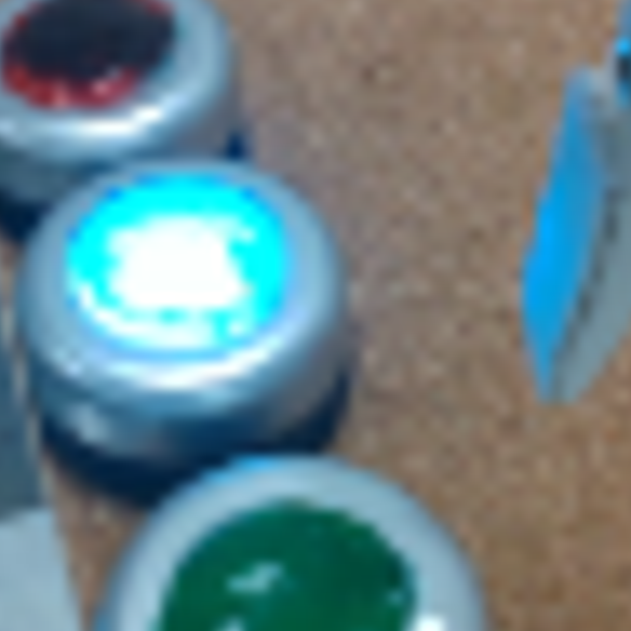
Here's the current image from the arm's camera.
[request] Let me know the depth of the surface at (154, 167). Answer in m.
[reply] 0.296 m from the camera.
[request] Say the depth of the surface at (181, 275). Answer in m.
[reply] That's 0.274 m.
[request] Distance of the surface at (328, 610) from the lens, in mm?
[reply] The camera is 229 mm from the surface at (328, 610).
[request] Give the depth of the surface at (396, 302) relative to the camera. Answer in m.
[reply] 0.325 m or so.
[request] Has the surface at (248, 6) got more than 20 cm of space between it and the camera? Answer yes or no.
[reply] Yes
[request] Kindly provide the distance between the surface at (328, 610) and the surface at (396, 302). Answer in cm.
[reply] The distance is about 11.0 cm.
